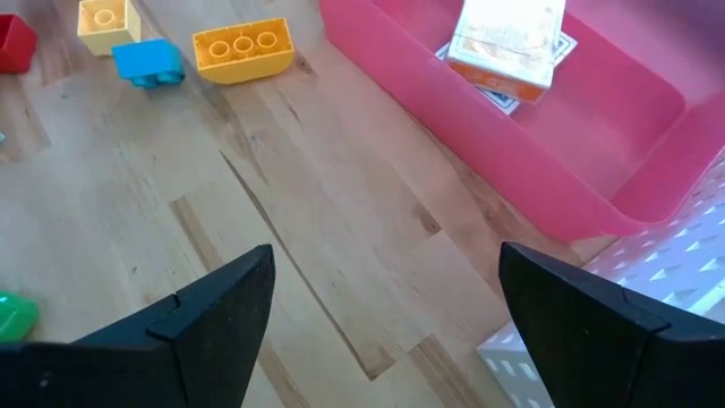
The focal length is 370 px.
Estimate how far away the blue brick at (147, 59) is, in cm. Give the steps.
True span ≈ 2.9 cm
Edge pixels: (145, 41), (152, 87)
Span in pixels = √((152 - 145)² + (87 - 41)²) = 47 px
Distance from the camera = focal length · true span / span in pixels = 370 · 2.9 / 47 = 22.8 cm
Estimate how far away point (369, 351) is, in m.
0.20
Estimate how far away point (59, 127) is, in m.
0.24
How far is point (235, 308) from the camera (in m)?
0.08
